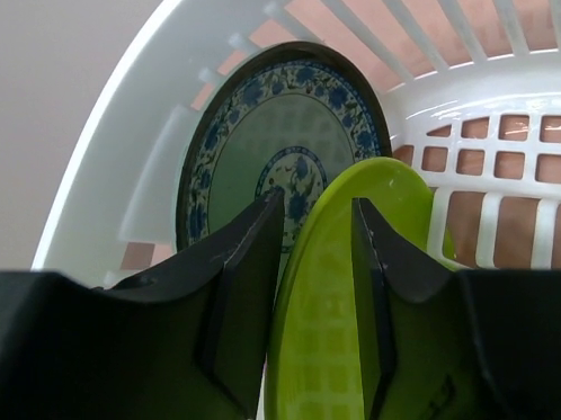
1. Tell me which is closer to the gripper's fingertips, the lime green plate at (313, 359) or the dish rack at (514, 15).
The lime green plate
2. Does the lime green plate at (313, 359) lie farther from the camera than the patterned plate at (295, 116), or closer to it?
Closer
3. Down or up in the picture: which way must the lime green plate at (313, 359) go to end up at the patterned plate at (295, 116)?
Up
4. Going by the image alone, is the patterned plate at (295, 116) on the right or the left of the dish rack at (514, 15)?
Left
